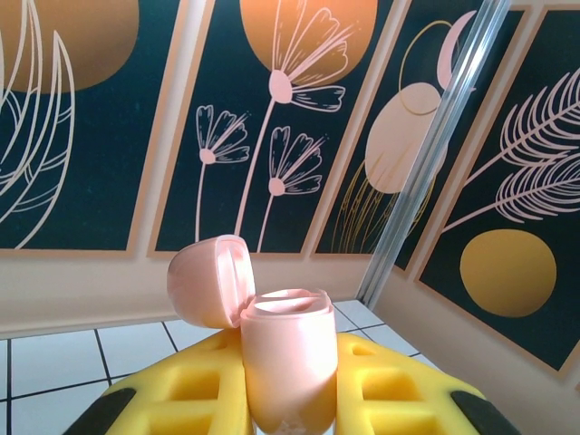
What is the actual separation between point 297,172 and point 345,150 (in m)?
0.117

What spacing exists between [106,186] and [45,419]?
0.279m

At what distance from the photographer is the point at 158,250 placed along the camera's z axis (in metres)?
0.566

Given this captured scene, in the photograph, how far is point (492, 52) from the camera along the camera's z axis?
0.760 meters

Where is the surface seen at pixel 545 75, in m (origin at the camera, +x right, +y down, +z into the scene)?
(0.496, -0.278, 0.685)

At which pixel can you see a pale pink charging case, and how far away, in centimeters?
(288, 358), 6.7 centimeters

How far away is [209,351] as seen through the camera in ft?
0.249

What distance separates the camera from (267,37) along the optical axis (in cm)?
52.0

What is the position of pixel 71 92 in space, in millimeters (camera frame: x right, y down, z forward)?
(-255, -148, 416)

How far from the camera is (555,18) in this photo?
26.75 inches

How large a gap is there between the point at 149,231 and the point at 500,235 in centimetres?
67.3

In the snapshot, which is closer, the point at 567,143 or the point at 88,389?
the point at 88,389

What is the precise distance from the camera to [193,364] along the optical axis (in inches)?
2.78

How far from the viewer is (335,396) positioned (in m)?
0.070

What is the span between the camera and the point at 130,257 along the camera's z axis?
545 mm

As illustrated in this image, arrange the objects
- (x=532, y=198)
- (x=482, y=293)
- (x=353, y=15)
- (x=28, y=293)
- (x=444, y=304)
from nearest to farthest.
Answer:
(x=28, y=293) < (x=353, y=15) < (x=532, y=198) < (x=482, y=293) < (x=444, y=304)

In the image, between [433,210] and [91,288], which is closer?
[91,288]

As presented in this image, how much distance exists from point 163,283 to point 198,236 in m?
0.098
